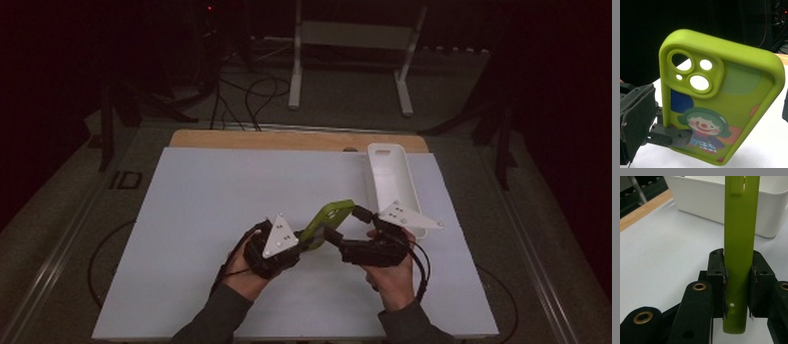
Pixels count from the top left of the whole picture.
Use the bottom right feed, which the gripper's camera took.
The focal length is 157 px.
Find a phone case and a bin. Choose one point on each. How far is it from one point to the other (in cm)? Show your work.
Phone case: at (740, 242), depth ≈ 8.4 cm
Bin: at (710, 195), depth ≈ 29.4 cm
Gap in the image plane ≈ 11.2 cm
Depth gap = 29.4 - 8.4 = 21.0 cm
Straight-line distance = √(gap in the image plane² + depth gap²) = √(11.2² + 21.0²) = 23.8 cm
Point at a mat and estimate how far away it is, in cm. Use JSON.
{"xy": [638, 260], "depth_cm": 30.0}
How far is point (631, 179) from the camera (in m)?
1.48
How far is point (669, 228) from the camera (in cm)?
35.5
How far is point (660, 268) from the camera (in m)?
0.28
